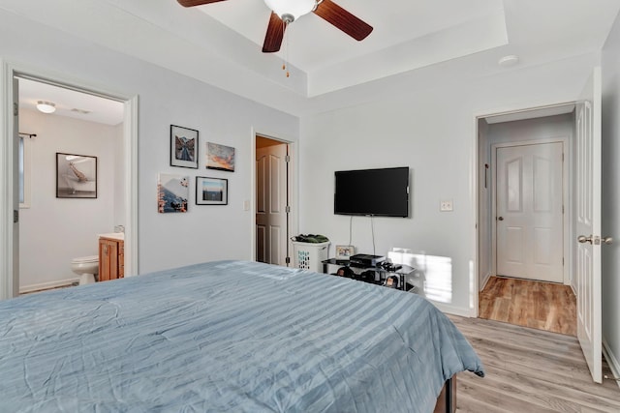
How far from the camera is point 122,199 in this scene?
491 centimetres

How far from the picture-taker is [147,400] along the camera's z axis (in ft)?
2.23

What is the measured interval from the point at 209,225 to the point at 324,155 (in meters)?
1.84

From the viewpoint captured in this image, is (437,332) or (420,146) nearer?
(437,332)

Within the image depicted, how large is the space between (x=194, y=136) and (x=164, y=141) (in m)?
0.32

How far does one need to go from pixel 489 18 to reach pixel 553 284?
12.3ft

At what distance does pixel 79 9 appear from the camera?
2.06 m

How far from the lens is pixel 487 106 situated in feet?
10.4

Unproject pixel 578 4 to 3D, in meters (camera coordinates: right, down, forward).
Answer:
(1.69, -1.27, 2.00)

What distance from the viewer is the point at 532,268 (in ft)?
15.3

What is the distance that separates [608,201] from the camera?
2289 millimetres

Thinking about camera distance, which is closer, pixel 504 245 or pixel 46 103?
pixel 46 103

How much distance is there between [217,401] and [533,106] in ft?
11.4

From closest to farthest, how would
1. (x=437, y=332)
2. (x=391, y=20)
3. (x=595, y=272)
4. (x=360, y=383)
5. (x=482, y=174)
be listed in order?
(x=360, y=383) → (x=437, y=332) → (x=595, y=272) → (x=391, y=20) → (x=482, y=174)

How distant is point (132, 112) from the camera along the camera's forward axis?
8.76 ft

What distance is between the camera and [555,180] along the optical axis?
446 cm

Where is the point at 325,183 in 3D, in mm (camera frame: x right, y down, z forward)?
(204, -316, 4332)

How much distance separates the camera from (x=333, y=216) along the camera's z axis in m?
4.24

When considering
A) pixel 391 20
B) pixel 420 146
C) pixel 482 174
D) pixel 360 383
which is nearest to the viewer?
pixel 360 383

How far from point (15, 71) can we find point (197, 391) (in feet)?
8.34

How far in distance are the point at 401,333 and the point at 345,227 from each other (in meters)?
3.02

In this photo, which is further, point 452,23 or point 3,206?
point 452,23

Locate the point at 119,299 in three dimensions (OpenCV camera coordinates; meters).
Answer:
(-0.83, 0.41, 1.39)
